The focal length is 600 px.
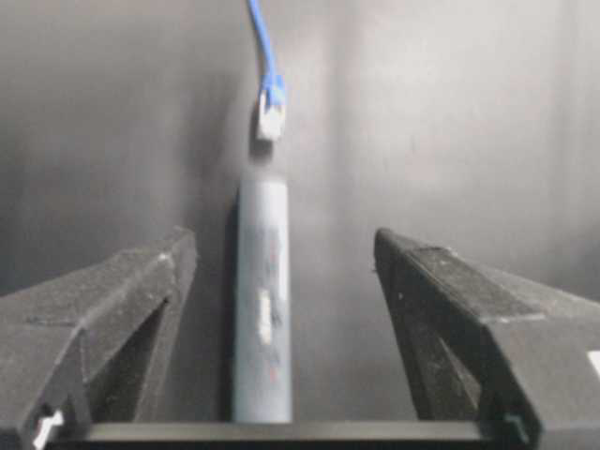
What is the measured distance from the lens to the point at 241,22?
322 millimetres

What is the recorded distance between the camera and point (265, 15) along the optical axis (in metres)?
0.33

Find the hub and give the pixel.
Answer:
[263, 310]

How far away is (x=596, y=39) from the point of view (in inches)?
14.50

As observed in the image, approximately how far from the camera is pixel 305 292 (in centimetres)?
29.4

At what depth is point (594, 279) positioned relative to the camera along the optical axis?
13.00 inches

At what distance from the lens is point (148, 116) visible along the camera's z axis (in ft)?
1.00

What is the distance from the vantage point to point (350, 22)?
0.33 metres
